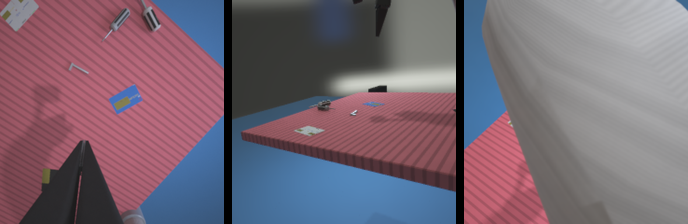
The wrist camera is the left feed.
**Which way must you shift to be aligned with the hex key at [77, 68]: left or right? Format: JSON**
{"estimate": "left"}

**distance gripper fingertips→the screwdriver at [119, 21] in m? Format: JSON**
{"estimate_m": 0.323}

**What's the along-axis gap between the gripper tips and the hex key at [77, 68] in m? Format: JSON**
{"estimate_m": 0.263}

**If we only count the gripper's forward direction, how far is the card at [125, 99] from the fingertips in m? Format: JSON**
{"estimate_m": 0.251}

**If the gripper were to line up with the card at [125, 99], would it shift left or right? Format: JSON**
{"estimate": "right"}

